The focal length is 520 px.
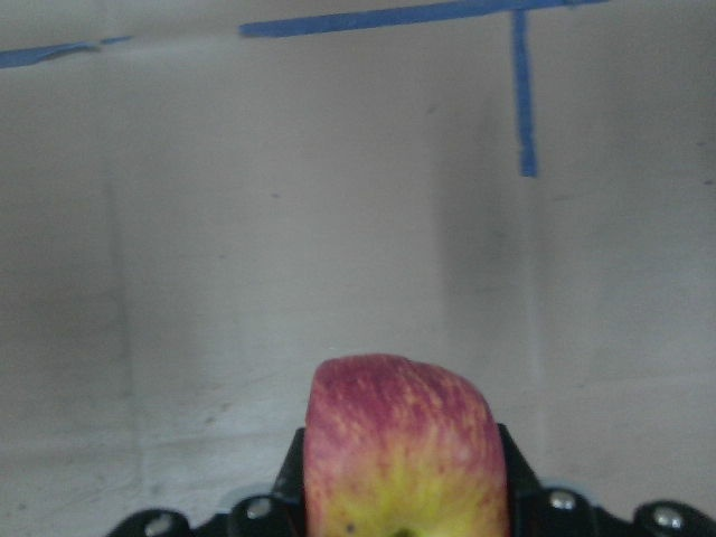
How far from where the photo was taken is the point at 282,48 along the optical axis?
0.309 meters

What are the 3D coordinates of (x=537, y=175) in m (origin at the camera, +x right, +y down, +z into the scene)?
(0.105, -0.054, 0.313)

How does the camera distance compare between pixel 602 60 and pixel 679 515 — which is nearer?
pixel 679 515

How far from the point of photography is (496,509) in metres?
0.115

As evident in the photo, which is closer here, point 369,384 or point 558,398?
point 369,384

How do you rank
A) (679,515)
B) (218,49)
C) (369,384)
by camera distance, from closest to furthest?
(679,515), (369,384), (218,49)

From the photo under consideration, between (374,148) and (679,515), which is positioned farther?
(374,148)

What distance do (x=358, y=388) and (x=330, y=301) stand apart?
7.42 inches

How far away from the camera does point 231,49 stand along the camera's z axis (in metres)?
0.308

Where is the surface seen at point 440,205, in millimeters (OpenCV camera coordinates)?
(46, -36, 313)

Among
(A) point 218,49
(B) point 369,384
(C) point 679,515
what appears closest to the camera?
(C) point 679,515

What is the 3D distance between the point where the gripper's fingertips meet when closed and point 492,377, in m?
0.171

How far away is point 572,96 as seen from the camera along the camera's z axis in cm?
31.2

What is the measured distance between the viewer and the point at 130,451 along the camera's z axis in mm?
314

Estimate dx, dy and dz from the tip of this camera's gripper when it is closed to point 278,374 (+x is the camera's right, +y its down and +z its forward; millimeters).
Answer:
(-64, 6, 155)

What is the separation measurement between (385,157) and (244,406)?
0.570 feet

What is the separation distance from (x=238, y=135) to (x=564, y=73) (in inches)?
7.85

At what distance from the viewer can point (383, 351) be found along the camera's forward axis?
0.315 m

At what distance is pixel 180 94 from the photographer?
30.9 centimetres

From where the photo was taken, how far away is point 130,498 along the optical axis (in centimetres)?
31.5

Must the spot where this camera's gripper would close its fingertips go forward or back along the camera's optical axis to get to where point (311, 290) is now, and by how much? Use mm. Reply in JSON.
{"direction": "forward", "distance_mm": 154}

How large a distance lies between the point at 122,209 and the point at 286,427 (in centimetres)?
16.5

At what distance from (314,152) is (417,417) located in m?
0.222

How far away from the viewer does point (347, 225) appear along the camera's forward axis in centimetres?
31.2

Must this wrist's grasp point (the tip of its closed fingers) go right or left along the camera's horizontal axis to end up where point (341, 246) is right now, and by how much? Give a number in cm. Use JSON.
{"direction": "left", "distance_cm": 2.5}

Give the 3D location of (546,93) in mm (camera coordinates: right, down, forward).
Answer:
(110, -104, 312)
